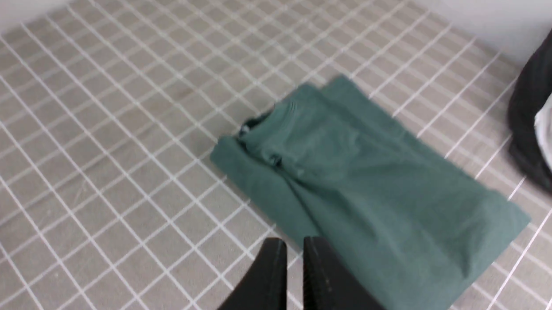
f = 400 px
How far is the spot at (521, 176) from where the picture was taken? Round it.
Around 21 inches
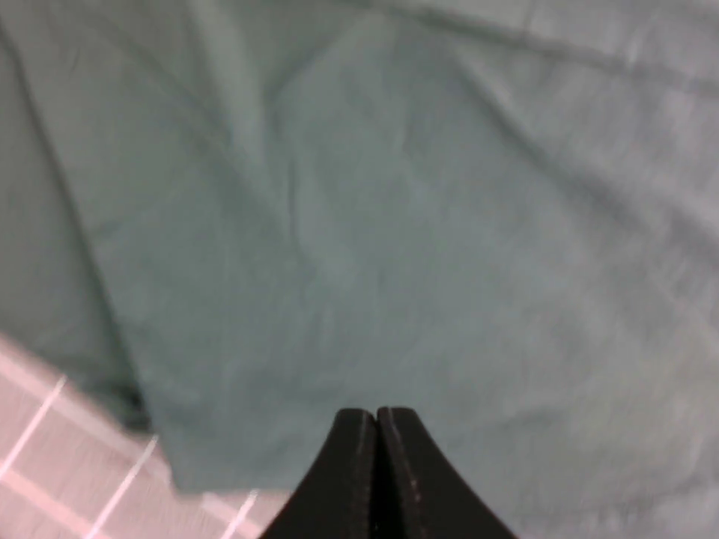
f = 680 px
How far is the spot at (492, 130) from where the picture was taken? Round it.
Around 11 inches
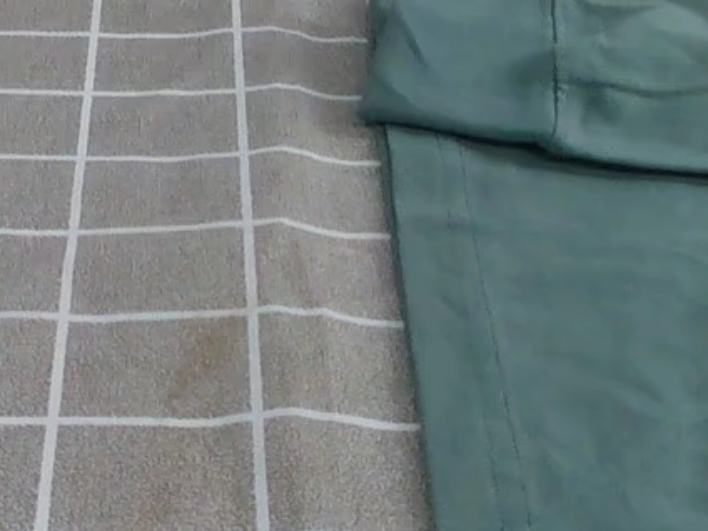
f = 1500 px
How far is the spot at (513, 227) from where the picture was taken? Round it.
Around 16 inches
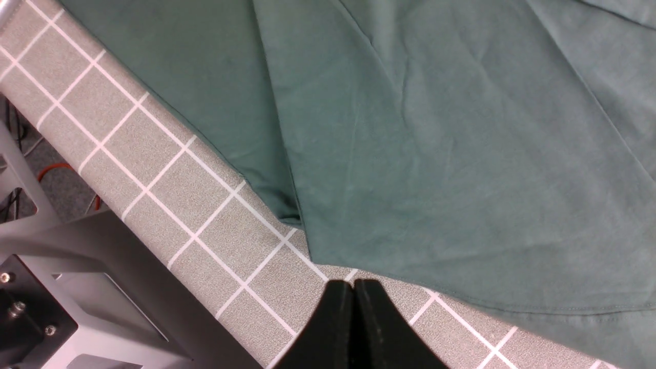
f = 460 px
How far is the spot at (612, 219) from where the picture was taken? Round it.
Around 11 inches
